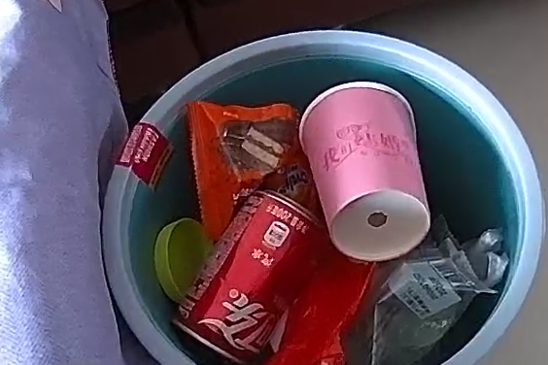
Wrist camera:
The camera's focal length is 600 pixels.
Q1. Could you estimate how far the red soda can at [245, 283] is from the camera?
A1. Its depth is about 0.320 m.

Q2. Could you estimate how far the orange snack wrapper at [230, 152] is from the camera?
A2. Its depth is about 0.345 m.

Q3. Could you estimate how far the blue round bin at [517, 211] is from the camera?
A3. Its depth is about 0.303 m.

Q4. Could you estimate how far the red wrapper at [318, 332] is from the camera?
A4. Its depth is about 0.304 m.

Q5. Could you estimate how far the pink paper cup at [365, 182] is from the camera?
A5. Its depth is about 0.298 m.

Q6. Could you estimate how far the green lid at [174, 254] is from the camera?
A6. Its depth is about 0.351 m.

